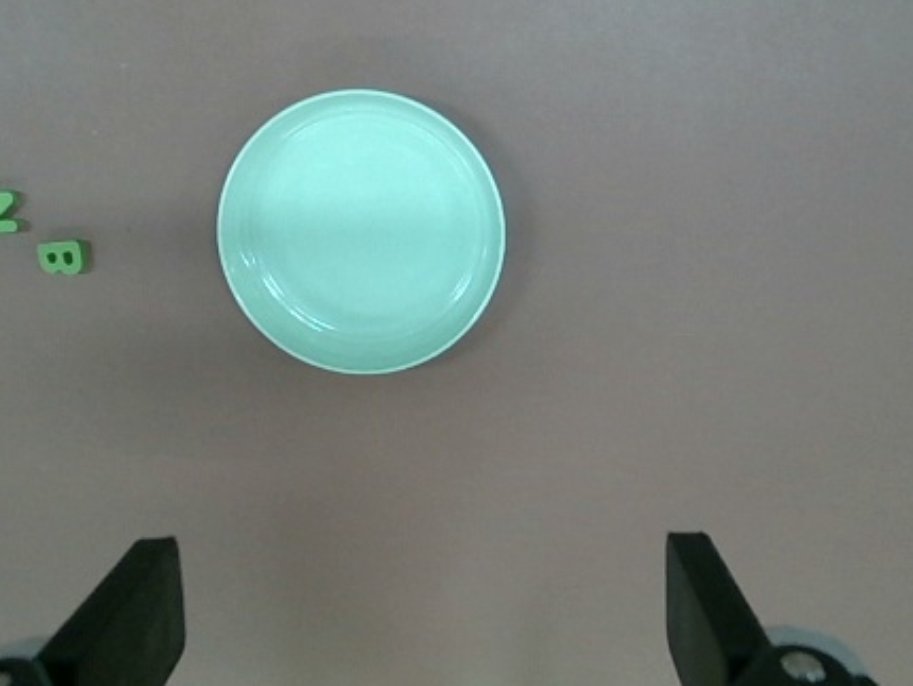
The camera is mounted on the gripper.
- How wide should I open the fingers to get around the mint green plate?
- Roughly 0.198 m.
